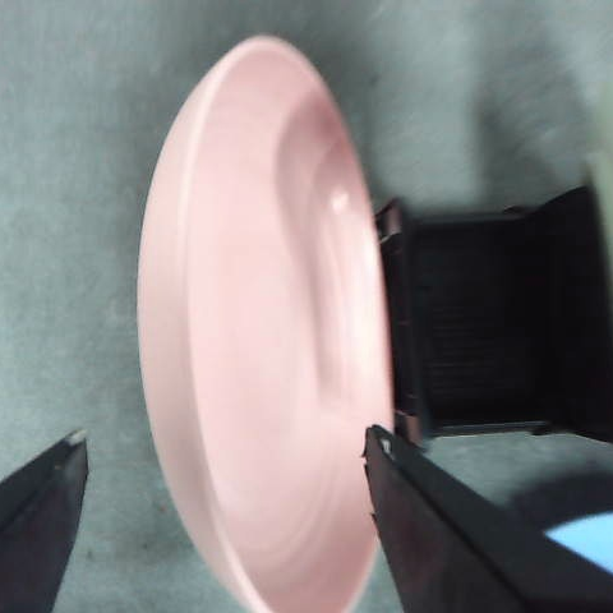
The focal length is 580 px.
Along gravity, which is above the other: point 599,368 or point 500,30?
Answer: Point 599,368
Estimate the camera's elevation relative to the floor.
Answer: 12 inches
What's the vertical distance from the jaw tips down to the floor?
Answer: 7 inches
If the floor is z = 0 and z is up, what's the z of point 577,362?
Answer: 2 inches
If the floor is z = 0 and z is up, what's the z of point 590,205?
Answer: 3 inches
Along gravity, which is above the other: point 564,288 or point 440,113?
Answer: Point 564,288
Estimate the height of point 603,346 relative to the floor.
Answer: 3 inches
